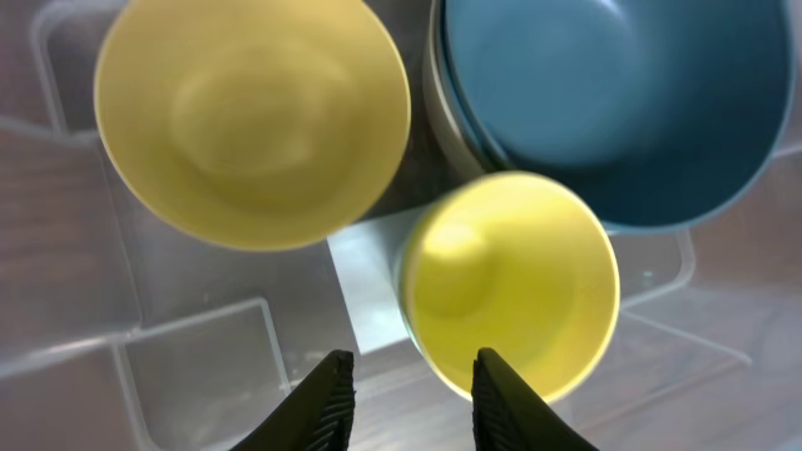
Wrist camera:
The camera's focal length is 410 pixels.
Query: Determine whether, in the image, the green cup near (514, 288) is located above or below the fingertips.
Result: Above.
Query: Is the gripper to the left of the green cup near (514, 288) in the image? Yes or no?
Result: Yes.
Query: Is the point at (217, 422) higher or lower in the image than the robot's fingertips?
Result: Lower.
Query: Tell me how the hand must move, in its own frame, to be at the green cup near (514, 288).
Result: Right 5.3 centimetres, then down 4.0 centimetres, then forward 9.0 centimetres.
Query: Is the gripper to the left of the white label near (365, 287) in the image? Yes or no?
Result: No.
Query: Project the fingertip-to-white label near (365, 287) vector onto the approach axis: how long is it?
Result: 12.3 centimetres.
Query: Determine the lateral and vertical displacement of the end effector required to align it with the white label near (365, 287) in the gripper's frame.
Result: Left 2.2 centimetres, then down 6.1 centimetres.
